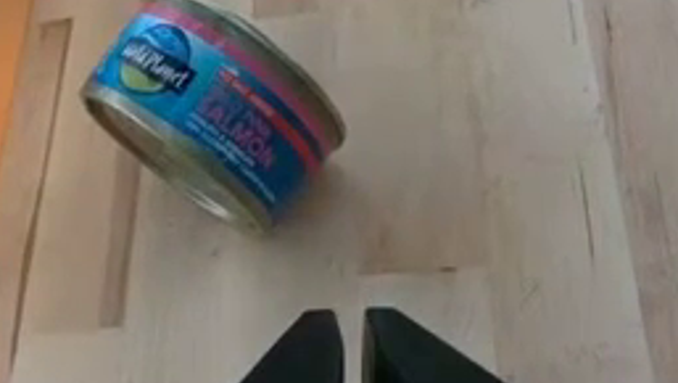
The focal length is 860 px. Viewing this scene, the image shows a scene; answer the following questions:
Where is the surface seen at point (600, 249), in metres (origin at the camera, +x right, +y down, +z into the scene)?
(0.085, 0.019, 0.287)

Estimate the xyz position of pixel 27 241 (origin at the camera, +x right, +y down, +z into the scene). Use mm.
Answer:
(-126, 20, 335)

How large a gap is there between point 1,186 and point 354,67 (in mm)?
156

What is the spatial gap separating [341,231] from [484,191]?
0.052m

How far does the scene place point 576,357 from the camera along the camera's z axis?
10.71 inches

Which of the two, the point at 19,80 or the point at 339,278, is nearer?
the point at 339,278

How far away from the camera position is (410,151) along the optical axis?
1.048ft

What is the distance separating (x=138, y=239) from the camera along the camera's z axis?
0.325 m

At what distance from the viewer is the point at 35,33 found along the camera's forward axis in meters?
0.391

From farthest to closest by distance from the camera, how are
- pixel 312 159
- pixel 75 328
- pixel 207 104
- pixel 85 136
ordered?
pixel 85 136
pixel 75 328
pixel 312 159
pixel 207 104

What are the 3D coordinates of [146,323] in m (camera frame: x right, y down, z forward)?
(-0.070, 0.048, 0.307)

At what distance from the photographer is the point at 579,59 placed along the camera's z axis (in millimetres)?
324

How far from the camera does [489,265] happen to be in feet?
0.958

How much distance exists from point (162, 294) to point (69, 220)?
0.056 metres

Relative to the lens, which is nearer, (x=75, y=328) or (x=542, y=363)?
(x=542, y=363)

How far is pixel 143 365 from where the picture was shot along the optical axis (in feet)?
0.981

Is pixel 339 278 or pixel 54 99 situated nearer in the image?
pixel 339 278

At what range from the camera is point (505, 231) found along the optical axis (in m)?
0.297

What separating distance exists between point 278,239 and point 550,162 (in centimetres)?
10.0

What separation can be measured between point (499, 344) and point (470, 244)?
37mm

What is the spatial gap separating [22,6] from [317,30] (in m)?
0.143

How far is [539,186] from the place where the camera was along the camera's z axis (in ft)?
0.993

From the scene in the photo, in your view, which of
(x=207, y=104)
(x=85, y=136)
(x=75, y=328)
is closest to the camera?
(x=207, y=104)
